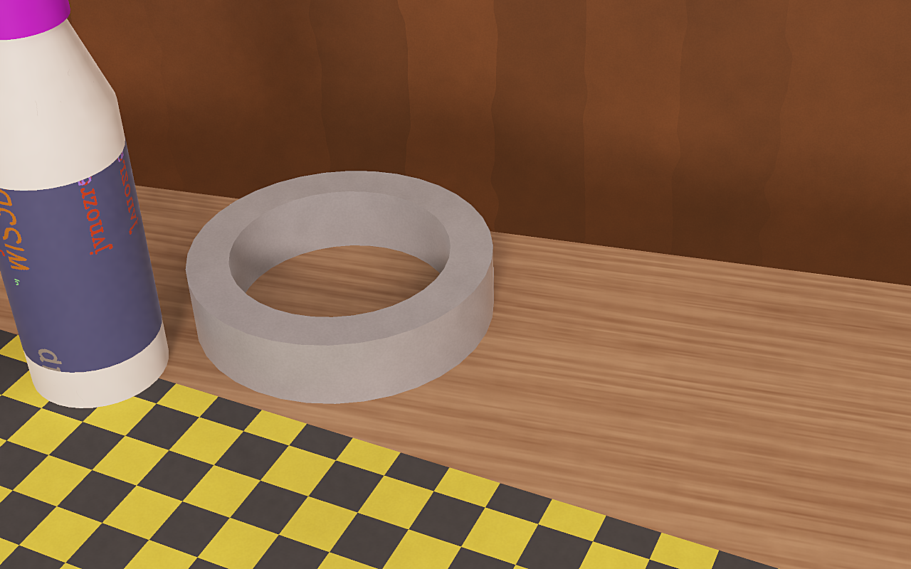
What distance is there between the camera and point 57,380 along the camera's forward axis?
0.41 m

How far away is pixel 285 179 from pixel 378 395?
16.17 inches

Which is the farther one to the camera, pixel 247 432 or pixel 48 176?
pixel 247 432

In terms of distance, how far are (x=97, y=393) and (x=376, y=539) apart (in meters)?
0.11

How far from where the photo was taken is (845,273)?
2.415 ft

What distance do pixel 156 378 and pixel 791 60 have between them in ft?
1.29

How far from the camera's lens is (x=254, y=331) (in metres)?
0.41

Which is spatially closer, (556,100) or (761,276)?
(761,276)

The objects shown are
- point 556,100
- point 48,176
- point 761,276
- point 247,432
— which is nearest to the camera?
point 48,176

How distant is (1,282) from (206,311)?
0.341ft

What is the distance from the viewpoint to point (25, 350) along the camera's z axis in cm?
41.5

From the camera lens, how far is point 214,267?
0.44m

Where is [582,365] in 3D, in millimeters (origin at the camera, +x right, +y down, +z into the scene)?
(42, 27, 428)

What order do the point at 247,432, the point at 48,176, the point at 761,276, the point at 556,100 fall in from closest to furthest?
the point at 48,176 < the point at 247,432 < the point at 761,276 < the point at 556,100

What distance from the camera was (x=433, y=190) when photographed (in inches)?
18.67

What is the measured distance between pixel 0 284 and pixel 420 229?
0.16 meters

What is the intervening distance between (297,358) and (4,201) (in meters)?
0.10

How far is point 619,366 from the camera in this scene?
16.81 inches

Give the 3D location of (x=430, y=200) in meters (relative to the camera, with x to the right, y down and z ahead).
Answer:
(-0.009, -0.030, 0.468)

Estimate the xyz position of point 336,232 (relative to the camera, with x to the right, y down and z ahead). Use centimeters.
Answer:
(-4.5, -2.0, 48.5)

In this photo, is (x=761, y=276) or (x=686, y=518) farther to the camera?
(x=761, y=276)

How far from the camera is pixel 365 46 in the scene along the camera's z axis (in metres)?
0.74

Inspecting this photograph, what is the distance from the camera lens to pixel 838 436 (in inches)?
15.63
